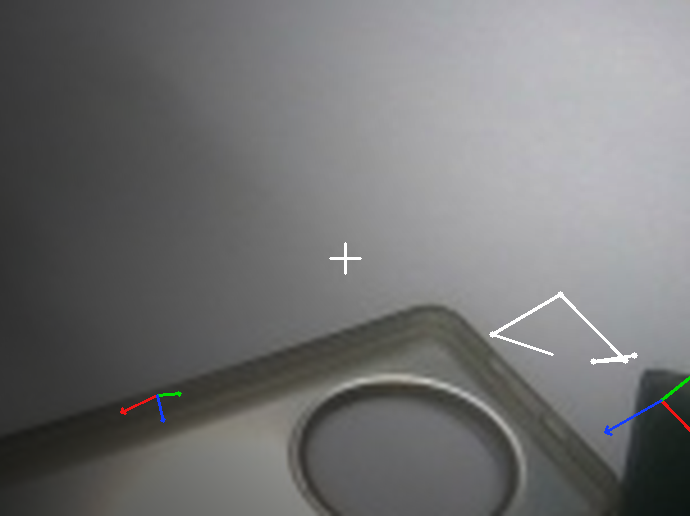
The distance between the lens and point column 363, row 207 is 34 cm.
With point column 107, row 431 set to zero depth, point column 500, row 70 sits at 18 cm.
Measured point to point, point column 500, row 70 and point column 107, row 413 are 24 cm apart.
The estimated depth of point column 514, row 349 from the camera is 29 cm.
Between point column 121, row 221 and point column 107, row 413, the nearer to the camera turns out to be point column 107, row 413.
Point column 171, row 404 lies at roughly 26 cm from the camera.
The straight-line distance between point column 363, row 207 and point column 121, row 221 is 8 cm.
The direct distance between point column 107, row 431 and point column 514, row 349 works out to 12 cm.
